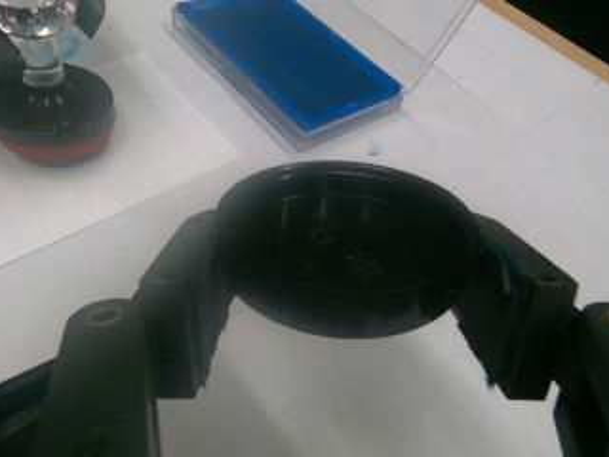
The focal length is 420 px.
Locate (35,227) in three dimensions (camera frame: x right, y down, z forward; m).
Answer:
(-0.112, 0.000, 0.170)

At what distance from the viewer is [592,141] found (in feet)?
0.997

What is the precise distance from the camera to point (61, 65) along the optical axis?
172 millimetres

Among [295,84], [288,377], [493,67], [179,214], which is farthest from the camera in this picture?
[493,67]

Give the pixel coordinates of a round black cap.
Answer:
[345,248]

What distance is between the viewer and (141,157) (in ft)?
0.672

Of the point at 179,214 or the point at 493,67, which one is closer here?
the point at 179,214

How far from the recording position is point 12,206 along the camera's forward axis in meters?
0.174

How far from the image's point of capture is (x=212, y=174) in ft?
0.682

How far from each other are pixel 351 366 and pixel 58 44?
0.570ft

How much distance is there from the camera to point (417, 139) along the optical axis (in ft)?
0.852

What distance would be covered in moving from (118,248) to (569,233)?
241mm

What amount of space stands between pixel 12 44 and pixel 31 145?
0.041m

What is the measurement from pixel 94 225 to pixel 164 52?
13.6cm

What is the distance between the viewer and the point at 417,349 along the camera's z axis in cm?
17.5

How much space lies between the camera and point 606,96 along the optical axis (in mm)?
350

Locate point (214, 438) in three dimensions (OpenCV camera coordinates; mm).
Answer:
(-30, 71, 139)

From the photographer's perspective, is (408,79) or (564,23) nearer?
(408,79)
